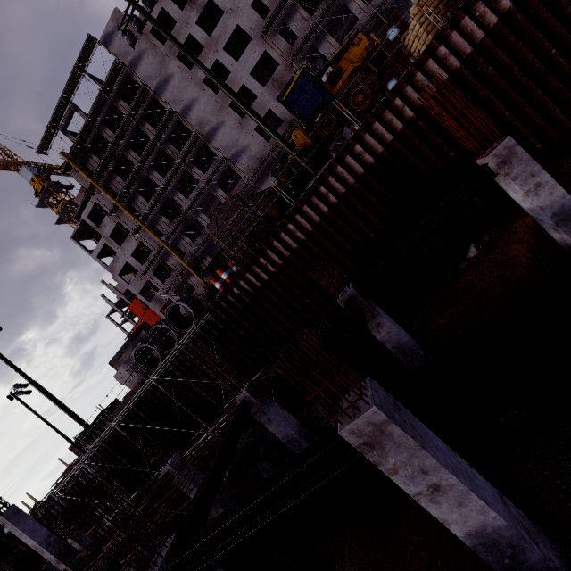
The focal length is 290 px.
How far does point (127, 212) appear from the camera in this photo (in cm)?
3656

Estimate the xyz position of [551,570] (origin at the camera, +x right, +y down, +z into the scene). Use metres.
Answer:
(3.30, 3.53, 3.54)

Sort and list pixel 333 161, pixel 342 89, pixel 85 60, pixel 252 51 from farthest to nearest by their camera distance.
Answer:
pixel 85 60
pixel 252 51
pixel 342 89
pixel 333 161

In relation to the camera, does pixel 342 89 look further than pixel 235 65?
No

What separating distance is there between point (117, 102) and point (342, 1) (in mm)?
27888

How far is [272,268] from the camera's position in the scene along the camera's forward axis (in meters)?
12.9

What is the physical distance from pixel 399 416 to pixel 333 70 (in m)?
15.2

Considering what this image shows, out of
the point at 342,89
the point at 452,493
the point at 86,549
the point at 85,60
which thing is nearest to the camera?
the point at 452,493

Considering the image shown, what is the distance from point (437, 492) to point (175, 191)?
132ft

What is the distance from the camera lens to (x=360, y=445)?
3.52 meters

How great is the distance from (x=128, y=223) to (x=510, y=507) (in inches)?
1771

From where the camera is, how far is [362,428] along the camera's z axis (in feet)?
11.3

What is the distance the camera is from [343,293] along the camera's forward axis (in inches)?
329

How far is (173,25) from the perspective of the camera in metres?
35.1

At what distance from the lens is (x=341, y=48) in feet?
42.0

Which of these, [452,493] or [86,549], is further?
[86,549]

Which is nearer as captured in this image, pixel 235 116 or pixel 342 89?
pixel 342 89

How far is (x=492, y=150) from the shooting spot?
668cm

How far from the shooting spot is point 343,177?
11523 millimetres

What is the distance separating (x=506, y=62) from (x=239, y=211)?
11.1m

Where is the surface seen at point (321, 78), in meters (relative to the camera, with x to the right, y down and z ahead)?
(1.72, -9.83, 13.59)

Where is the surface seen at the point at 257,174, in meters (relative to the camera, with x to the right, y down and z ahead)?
(-3.44, -13.59, 34.94)

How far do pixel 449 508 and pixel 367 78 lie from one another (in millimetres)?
14403
